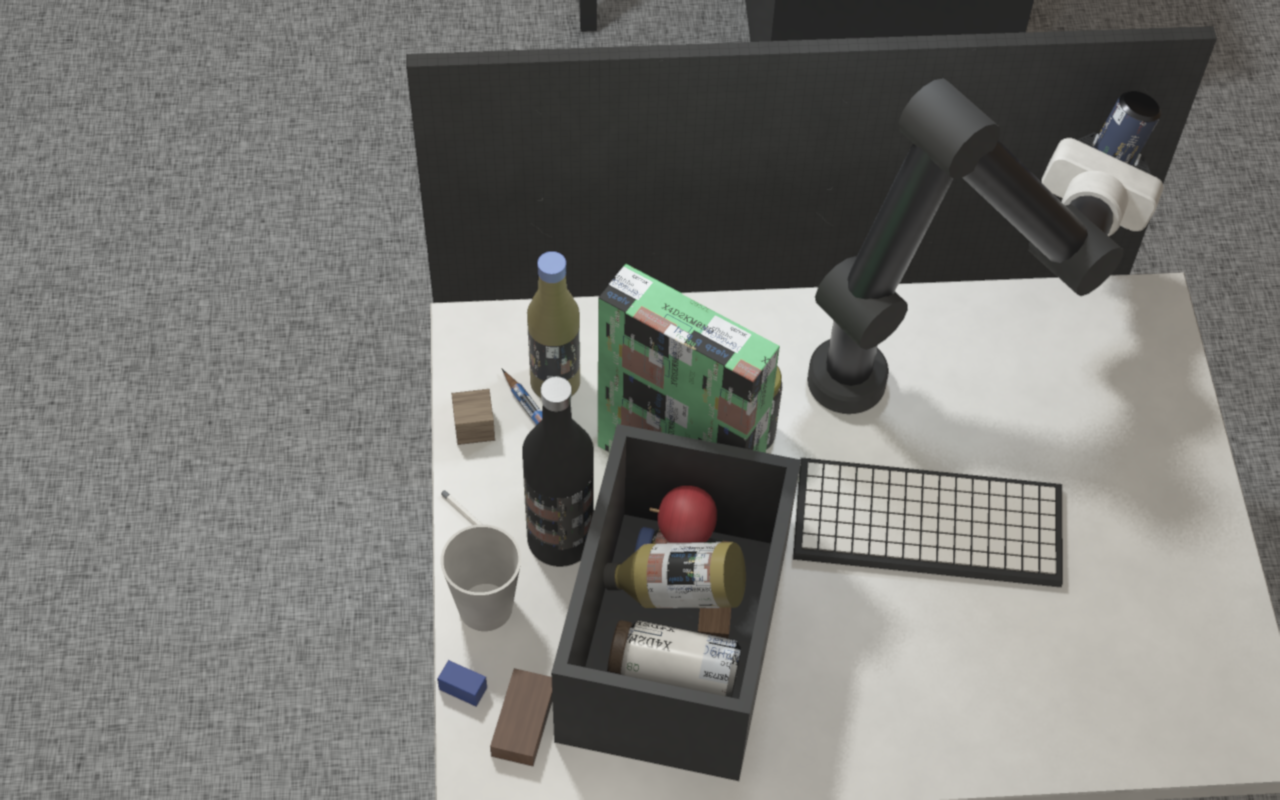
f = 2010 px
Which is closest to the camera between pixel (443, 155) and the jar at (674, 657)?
The nearer one is the jar at (674, 657).

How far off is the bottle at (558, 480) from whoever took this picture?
Roughly 2.09 metres from the viewpoint.

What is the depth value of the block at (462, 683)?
About 2.13 metres.

